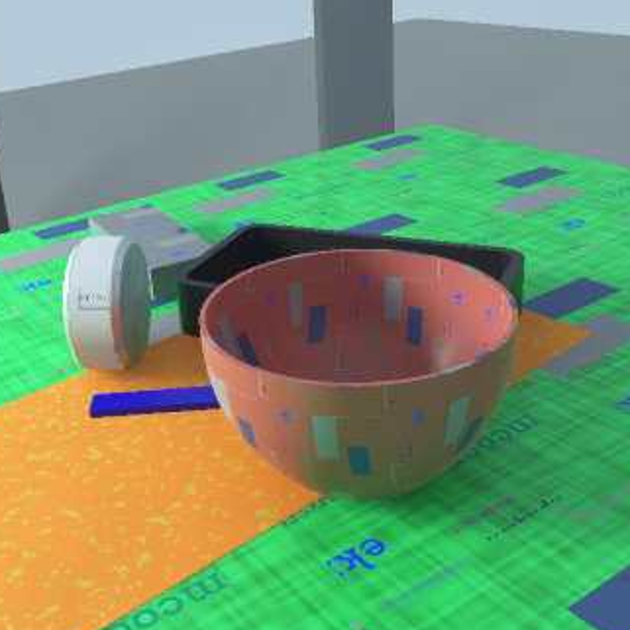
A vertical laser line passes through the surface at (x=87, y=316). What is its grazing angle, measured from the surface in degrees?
13 deg
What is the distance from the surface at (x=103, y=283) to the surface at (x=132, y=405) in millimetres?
74 mm
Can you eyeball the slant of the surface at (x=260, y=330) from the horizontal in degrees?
75 deg
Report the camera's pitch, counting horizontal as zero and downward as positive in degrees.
26 deg
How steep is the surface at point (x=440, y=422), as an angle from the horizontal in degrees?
81 deg
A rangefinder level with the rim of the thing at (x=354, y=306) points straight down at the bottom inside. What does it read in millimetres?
81 mm
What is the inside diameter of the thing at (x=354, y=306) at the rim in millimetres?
151 mm
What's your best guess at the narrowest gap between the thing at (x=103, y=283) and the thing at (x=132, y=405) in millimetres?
18 mm
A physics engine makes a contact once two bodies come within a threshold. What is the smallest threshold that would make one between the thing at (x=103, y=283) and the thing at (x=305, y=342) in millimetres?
76 mm
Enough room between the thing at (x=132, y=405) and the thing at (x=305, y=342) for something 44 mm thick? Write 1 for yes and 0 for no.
0
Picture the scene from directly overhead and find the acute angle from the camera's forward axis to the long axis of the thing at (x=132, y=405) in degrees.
86 deg
